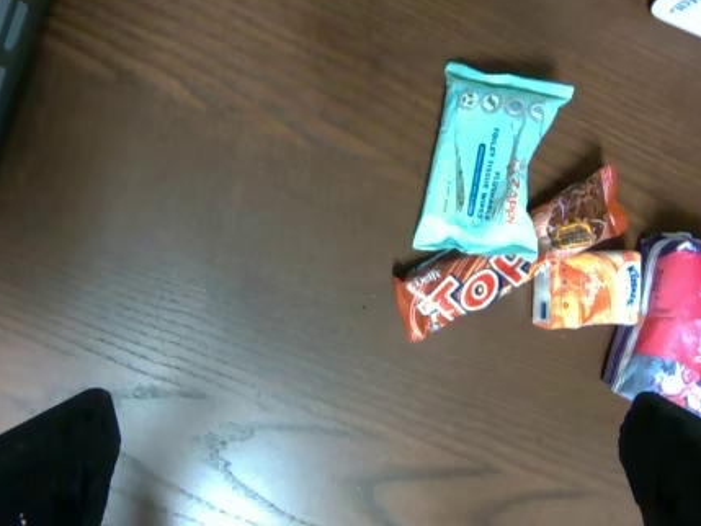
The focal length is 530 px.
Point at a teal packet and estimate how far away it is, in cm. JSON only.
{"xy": [502, 106], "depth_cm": 34.6}
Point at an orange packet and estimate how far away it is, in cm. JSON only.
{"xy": [589, 281], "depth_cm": 37.2}
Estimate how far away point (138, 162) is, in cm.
34.4
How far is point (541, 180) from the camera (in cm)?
39.3
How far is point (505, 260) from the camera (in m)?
0.36
